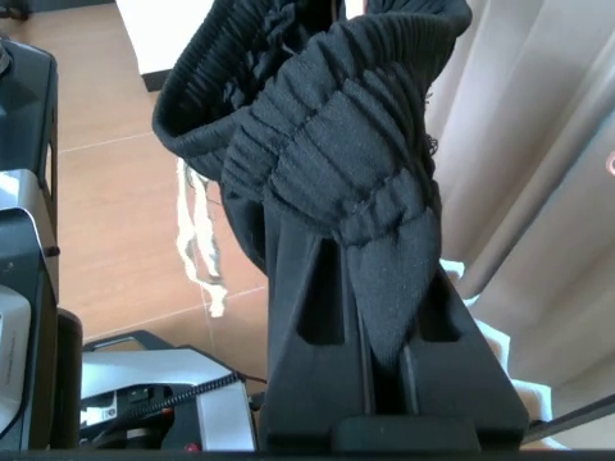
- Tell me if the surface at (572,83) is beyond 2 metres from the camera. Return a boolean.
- false
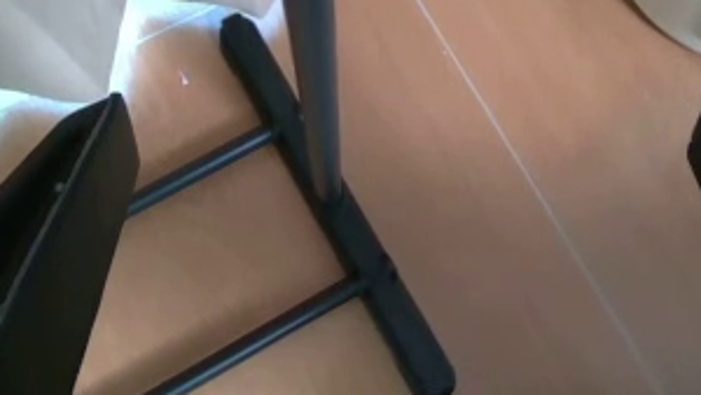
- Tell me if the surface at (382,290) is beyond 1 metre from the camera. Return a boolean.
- false
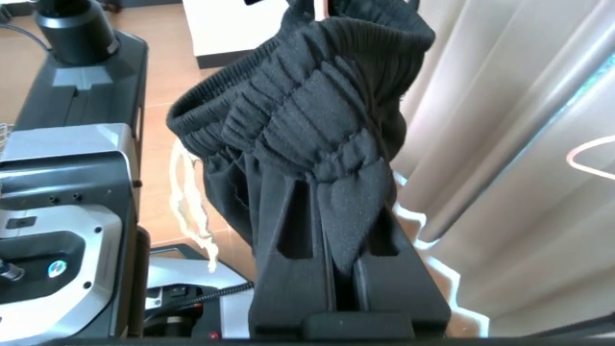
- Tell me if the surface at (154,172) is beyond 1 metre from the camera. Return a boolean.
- true
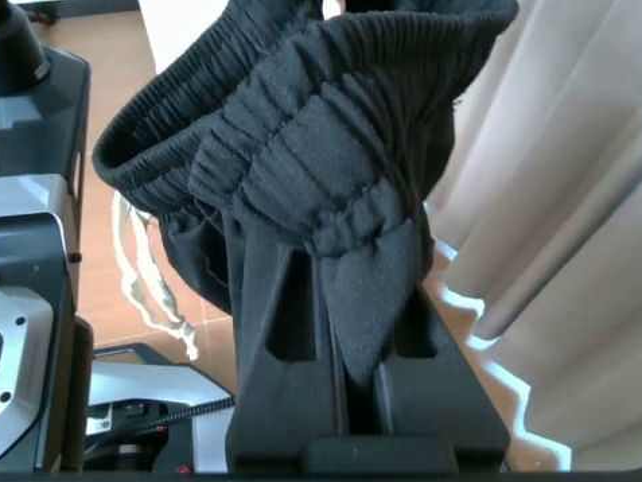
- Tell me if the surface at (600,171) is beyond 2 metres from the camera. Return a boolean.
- false
